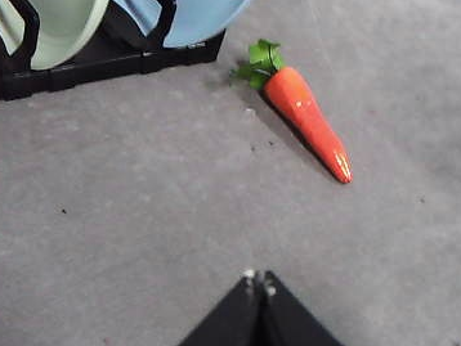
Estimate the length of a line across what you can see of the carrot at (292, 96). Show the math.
True size ≈ 14.6 cm
Edges: (249, 54), (344, 147)
Size in pixels = √((344 - 249)² + (147 - 54)²) = 133 px
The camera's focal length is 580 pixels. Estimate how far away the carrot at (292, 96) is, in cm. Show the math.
Depth = focal length × true size / size in pixels = 580 × 14.6 / 133 = 63.7 cm
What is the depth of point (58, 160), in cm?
47.7
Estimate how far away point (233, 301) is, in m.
0.11
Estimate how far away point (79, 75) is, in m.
0.54
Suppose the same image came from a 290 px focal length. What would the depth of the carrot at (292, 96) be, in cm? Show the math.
Depth = focal length × true size / size in pixels = 290 × 14.6 / 133 = 31.8 cm
